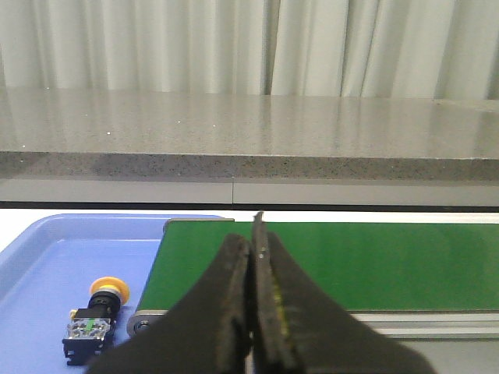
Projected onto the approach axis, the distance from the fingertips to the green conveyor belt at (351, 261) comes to twenty-two centimetres.
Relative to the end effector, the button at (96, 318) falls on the left.
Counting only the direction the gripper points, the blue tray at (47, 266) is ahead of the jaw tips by twenty-nine centimetres.
